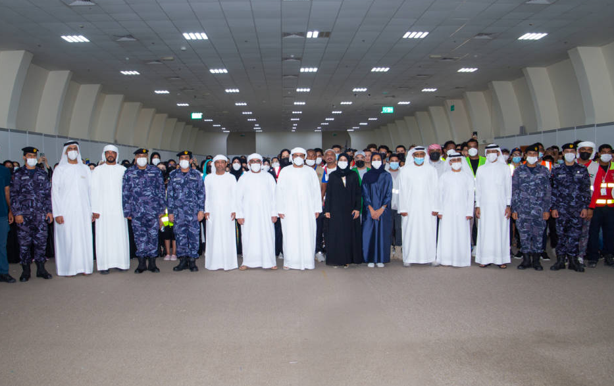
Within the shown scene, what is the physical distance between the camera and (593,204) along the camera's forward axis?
671 centimetres

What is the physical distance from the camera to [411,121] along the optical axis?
95.8 feet

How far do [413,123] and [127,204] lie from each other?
82.1 feet

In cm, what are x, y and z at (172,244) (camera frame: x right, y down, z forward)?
(-244, 94, 790)

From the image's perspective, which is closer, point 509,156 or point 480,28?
point 509,156

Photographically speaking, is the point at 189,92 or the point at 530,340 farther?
the point at 189,92

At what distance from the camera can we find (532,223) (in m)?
6.62

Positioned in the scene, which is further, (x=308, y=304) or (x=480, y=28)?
(x=480, y=28)

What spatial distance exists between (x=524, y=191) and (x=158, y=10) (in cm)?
831

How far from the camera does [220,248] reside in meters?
6.74

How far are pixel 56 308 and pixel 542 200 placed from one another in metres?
6.68

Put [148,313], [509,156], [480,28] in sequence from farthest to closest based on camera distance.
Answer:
1. [480,28]
2. [509,156]
3. [148,313]

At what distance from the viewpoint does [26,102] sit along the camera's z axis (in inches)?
570

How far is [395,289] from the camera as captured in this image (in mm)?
5426

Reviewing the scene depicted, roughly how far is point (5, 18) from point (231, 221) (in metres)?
8.03

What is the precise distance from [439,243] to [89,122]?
53.7 ft

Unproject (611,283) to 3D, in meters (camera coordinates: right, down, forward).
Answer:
(3.96, 1.18, 5.71)

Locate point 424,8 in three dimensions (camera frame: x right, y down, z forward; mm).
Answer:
(2658, -4161, 9847)

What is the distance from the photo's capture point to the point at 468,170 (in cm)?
714

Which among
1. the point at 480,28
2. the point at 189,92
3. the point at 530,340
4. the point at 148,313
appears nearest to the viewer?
the point at 530,340

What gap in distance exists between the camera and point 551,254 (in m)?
8.02

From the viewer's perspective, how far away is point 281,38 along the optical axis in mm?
11782

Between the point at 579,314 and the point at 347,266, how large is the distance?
3276 mm
